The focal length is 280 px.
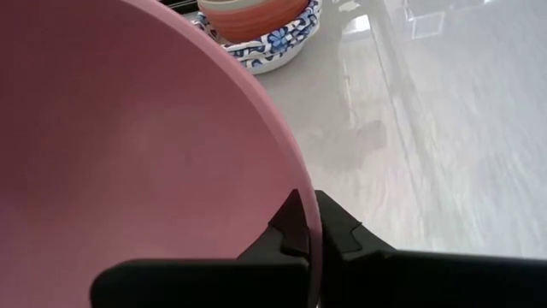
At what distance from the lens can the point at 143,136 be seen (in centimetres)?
13.0

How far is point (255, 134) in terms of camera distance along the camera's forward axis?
0.351 ft

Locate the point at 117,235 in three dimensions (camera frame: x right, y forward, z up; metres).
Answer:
(-0.083, 0.142, -0.041)

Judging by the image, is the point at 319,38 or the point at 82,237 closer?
the point at 82,237

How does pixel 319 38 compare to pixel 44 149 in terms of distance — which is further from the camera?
pixel 319 38

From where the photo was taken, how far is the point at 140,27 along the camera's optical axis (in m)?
0.099

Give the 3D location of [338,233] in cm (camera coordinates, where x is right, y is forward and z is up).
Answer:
(1.5, 6.8, -1.9)

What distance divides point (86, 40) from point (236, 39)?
0.843ft

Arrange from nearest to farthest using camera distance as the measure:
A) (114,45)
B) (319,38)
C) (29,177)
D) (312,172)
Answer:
(114,45) < (29,177) < (312,172) < (319,38)

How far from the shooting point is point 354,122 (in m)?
0.320

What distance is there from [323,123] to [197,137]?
23.1cm

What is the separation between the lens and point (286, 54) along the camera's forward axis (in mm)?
342

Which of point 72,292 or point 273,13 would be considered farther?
point 273,13

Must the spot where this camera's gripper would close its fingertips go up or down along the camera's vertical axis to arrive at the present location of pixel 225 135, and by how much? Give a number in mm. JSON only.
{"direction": "up", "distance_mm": 27}

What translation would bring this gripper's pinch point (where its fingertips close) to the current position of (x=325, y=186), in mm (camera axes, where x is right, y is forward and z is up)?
(38, 169, -13)

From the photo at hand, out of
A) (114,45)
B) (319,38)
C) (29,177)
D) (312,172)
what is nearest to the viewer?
(114,45)

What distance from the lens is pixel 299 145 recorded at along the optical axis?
1.051ft

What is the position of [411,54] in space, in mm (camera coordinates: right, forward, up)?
(178, 362, 134)

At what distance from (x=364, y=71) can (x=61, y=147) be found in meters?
0.340

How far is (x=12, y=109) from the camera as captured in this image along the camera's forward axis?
0.389ft

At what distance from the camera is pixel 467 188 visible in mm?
240

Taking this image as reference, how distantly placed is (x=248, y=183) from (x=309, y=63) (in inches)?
12.77

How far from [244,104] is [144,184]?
0.072m

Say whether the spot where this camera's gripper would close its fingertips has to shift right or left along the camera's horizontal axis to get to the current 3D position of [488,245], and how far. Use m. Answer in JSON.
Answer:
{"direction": "right", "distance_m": 0.152}

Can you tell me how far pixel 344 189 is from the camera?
272 mm

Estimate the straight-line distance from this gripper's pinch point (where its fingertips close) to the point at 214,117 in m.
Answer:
0.050

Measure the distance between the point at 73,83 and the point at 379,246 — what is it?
0.135m
